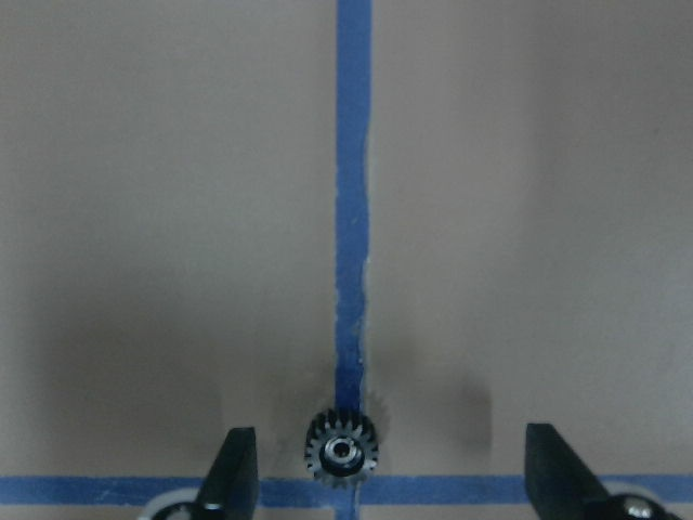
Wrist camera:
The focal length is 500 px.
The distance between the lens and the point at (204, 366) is 158 millimetres.
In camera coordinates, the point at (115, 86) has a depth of 147 millimetres.
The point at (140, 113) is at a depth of 148 millimetres.
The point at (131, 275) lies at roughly 154 millimetres from the camera.
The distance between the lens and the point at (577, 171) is 151 millimetres.
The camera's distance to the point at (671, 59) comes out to 148 millimetres.
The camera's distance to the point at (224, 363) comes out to 158 millimetres.
